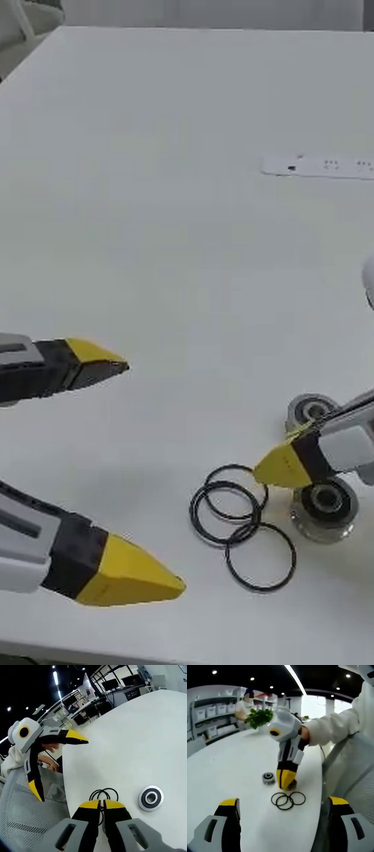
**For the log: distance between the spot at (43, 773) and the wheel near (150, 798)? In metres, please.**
Estimated: 0.302 m.

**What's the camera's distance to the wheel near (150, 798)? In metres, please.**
It's about 0.085 m away.

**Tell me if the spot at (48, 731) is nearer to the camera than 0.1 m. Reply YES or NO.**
NO

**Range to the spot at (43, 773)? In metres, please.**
The camera is 0.247 m from the spot at (43, 773).

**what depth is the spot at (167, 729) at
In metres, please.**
0.149 m, roughly.

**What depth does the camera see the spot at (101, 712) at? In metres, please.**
It's roughly 2.442 m from the lens.

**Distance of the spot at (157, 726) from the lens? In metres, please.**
Depth: 0.176 m.

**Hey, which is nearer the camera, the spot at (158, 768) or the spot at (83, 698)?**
The spot at (158, 768) is the nearer one.

